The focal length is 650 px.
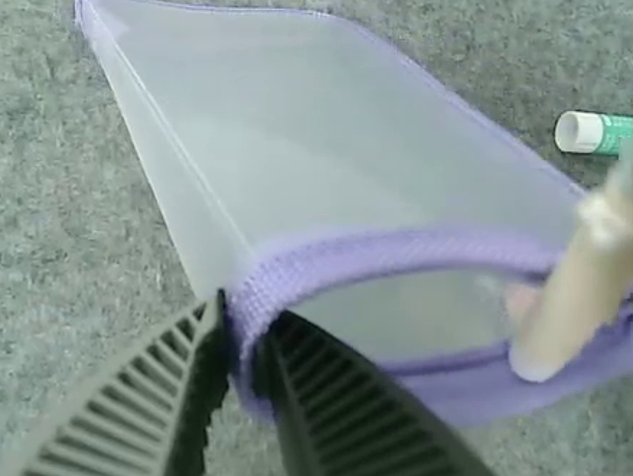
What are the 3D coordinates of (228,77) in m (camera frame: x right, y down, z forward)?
(-0.036, -0.066, 0.264)

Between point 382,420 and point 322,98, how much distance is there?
19.8 centimetres

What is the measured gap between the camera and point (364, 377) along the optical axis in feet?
0.35

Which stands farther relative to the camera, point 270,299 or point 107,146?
point 107,146

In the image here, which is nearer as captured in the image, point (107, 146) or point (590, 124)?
point (107, 146)

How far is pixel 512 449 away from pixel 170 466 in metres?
0.26

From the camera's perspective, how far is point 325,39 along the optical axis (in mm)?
300

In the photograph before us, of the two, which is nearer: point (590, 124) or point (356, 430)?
point (356, 430)

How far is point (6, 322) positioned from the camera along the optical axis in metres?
0.26

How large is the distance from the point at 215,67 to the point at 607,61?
0.21 m

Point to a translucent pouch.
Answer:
(326, 147)

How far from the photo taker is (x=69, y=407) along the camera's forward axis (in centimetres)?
9.7

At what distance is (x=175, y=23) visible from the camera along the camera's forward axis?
28.2cm

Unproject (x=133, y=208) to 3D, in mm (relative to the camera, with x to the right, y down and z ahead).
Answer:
(-79, -13, 278)

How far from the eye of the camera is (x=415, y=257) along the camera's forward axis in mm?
137

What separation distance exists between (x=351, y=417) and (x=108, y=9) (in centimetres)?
24.3

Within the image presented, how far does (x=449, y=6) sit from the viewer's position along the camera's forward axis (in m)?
0.33

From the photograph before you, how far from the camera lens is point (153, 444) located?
89 millimetres
